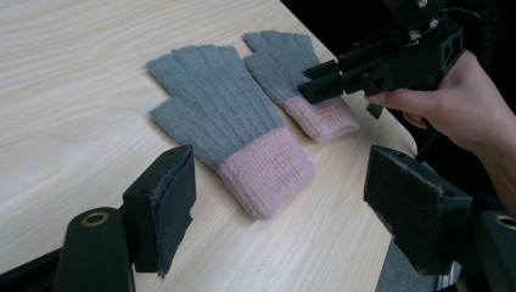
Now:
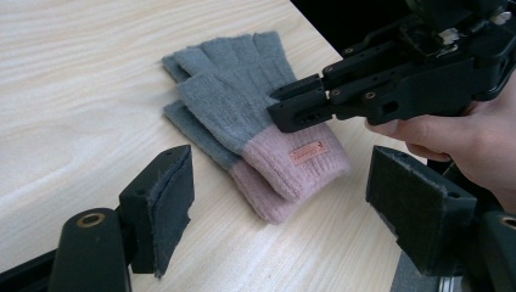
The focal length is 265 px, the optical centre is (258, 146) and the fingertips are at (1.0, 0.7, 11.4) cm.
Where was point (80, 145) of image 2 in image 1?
[69, 153]
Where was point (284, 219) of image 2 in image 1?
[271, 215]
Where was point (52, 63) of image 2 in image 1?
[38, 75]
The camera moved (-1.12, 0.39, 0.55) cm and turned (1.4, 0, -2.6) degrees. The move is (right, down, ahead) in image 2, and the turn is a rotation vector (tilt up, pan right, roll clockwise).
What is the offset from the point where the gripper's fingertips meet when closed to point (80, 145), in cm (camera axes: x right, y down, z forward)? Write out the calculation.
Same point in image 1: (69, 153)
Lens distortion: small, but the shift is too small to rely on once the turn is undone
Estimated depth ~ 15.8 cm
Right of the camera = (x - centre x) * depth / focal length = (80 - 258) * 15.8 / 265 = -10.6 cm
Down from the camera = (y - centre y) * depth / focal length = (145 - 146) * 15.8 / 265 = -0.1 cm
Offset = (right, down, depth) - fingertips = (-10.6, -0.1, 15.8) - (1.0, 0.7, 11.4) = (-11.6, -0.8, 4.4) cm
Between the fingers? no
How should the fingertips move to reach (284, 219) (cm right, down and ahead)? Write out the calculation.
Same point in image 1: (271, 215)
Lens distortion: small
With the camera's turn undone = (271, 215) rotated by (-1.4, 0, 2.6) degrees = (268, 222)
Parallax in x = 268 - 284 = -16 px
Pixels from centre = 268 - 258 = 10 px
Depth = (focal length * move right - pixels from centre * move ahead) / parallax = (265 * (-1.12) - 10 * 0.55) / (-16) = (-296.8 - 5.5) / (-16) = -302.3 / (-16) = 18.9 cm
Right of the camera = (x - centre x) * depth / focal length = (284 - 258) * 18.9 / 265 = 1.9 cm
Down from the camera = (y - centre y) * depth / focal length = (219 - 146) * 18.9 / 265 = 5.2 cm
Offset = (right, down, depth) - fingertips = (1.9, 5.2, 18.9) - (1.0, 0.7, 11.4) = (0.9, 4.5, 7.5) cm
Between the fingers? no
